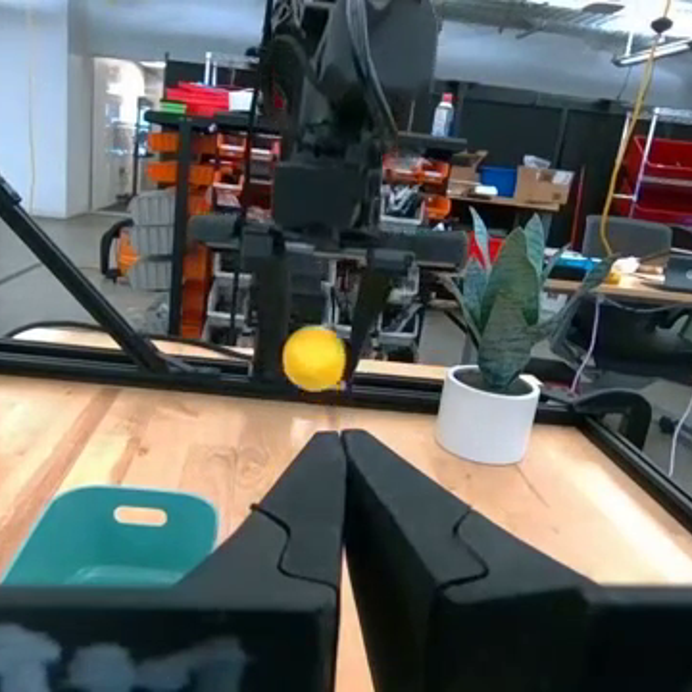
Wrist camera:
How long is a straight line from the fingertips to the lemon? In inches, please.
Answer: 11.4 inches
